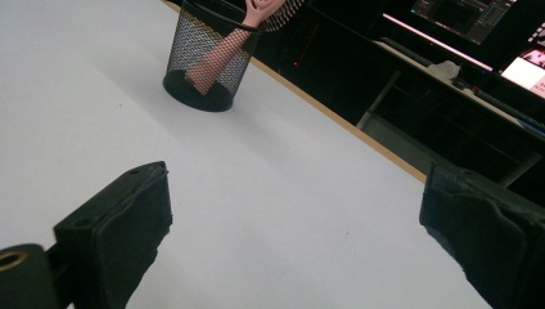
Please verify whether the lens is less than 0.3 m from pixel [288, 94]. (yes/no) No
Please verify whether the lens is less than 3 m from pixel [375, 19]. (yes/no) Yes
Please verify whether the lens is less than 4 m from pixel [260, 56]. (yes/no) Yes
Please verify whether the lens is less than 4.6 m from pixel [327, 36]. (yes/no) Yes
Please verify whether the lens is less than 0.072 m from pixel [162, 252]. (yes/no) No
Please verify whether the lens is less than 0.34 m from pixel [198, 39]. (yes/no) Yes
